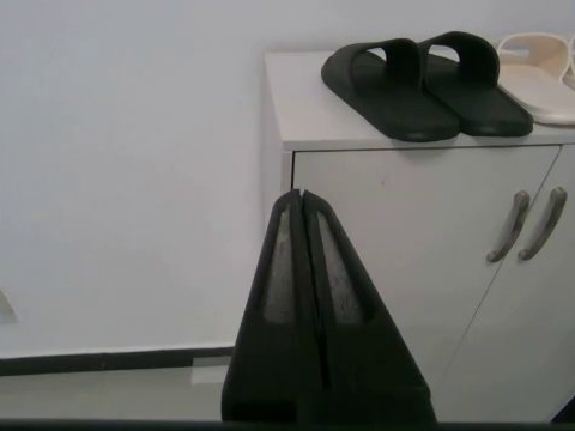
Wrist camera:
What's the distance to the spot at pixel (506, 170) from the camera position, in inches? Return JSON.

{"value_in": 13.1}

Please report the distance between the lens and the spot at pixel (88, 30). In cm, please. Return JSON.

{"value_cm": 45.5}

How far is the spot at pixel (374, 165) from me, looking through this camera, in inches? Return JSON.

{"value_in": 12.1}

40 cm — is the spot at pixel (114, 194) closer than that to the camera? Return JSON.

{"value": false}

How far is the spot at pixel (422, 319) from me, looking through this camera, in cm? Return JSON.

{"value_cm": 45.1}

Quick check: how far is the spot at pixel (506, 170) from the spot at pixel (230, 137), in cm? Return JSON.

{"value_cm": 35.2}

